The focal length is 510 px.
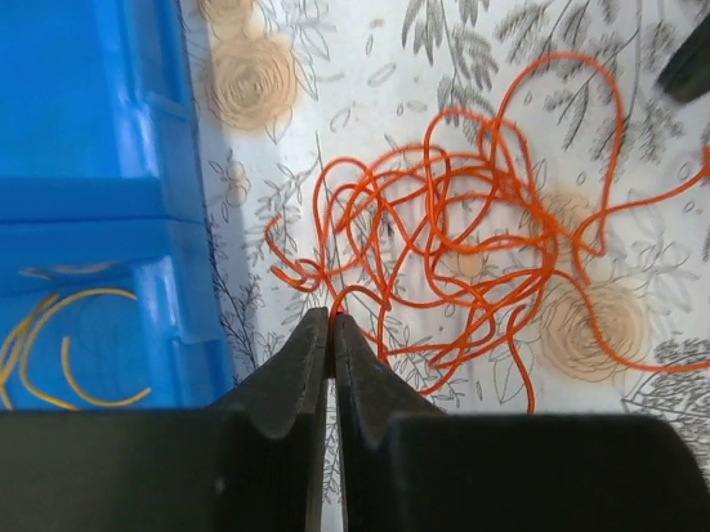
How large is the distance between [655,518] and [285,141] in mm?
199

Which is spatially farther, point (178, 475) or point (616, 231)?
point (616, 231)

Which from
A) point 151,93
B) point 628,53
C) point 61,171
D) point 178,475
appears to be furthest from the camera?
point 61,171

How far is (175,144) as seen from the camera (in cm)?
17.5

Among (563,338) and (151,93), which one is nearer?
(151,93)

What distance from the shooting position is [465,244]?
20.3 cm

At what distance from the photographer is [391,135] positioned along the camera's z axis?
0.677 ft

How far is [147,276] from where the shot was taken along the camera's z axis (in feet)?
0.522

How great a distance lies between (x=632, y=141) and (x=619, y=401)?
0.329ft

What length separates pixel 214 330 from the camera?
0.184 metres

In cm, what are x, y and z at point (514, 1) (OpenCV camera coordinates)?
(6.3, -10.4, 20.0)

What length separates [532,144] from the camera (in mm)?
200

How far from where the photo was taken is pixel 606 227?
0.646 feet

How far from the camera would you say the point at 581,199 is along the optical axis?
0.650 feet

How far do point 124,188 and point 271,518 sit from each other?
130 millimetres

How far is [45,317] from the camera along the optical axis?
22.2cm

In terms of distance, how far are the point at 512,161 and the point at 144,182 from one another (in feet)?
0.447

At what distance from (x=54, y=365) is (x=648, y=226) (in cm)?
25.6

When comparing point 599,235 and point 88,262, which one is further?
point 599,235

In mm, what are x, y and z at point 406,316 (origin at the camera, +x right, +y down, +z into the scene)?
(21, 20, 207)

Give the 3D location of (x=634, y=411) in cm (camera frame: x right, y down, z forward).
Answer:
(10.8, 5.6, 19.7)

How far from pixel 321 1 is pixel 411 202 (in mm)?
92

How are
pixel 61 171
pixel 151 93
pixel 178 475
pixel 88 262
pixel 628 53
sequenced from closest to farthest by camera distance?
1. pixel 178 475
2. pixel 88 262
3. pixel 151 93
4. pixel 628 53
5. pixel 61 171
